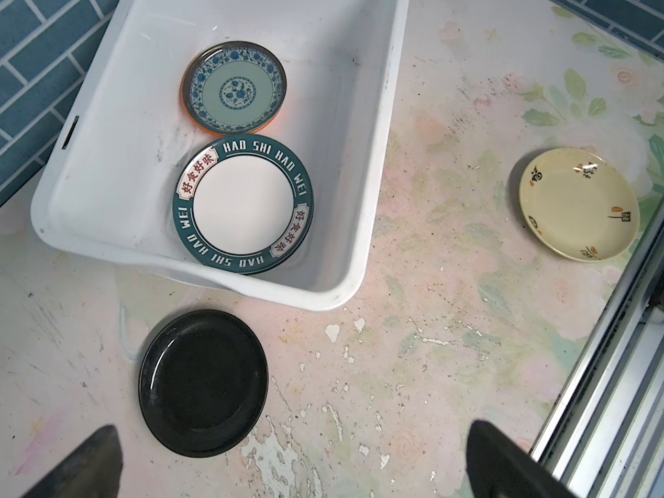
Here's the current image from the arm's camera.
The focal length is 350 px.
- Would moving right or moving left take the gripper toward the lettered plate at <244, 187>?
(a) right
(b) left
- (b) left
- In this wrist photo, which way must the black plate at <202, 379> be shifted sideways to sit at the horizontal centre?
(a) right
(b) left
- (a) right
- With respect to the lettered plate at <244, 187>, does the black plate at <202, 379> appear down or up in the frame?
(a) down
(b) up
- (a) down
